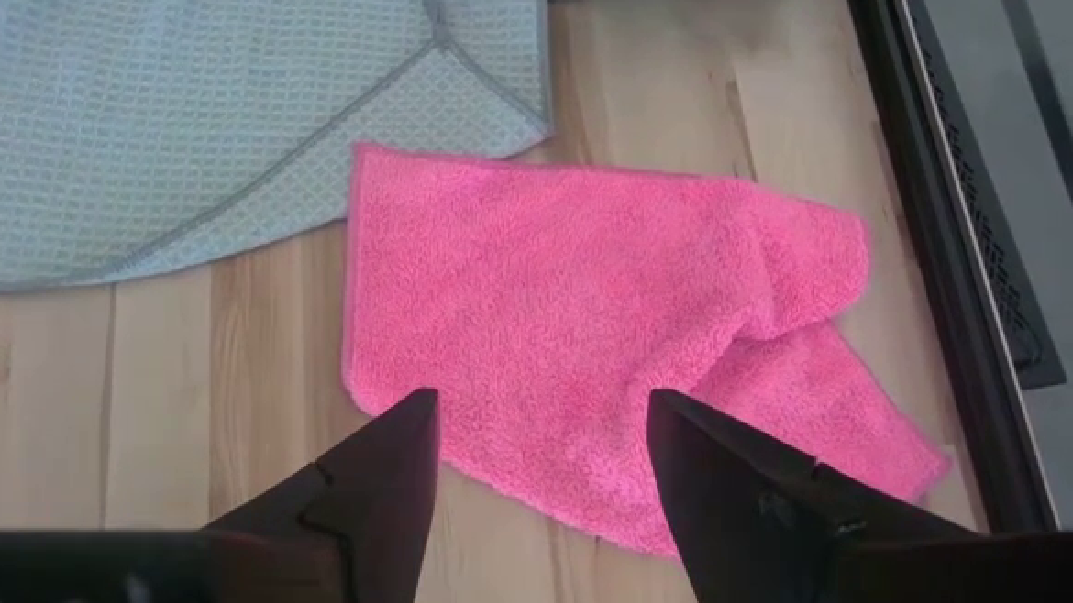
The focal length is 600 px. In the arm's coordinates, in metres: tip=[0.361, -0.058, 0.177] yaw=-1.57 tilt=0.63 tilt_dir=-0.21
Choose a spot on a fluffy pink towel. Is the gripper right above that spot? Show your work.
Fluffy pink towel: pixel (578, 341)
Where the gripper would land: (452, 443)
Offset right in the picture ~ 0.063 m
Offset up in the picture ~ 0.052 m
Picture right, in the arm's axes = (cos(yaw), sin(yaw)) = (cos(-1.57), sin(-1.57)) = (0.001, -1.000)
Picture up, in the arm's axes = (-sin(yaw), cos(yaw)) = (1.000, 0.001)
Move = offset right * picture right + offset up * picture up = 0.063 * (0.001, -1.000) + 0.052 * (1.000, 0.001) = (0.052, -0.063) m
New position = tip + move = (0.361, -0.058) + (0.052, -0.063) = (0.413, -0.121) m
Distance to move = sqrt(0.052**2 + (-0.063)**2) = 0.082 m
Lined up (within 0.02 m)? 0.082 >= 0.02, so no
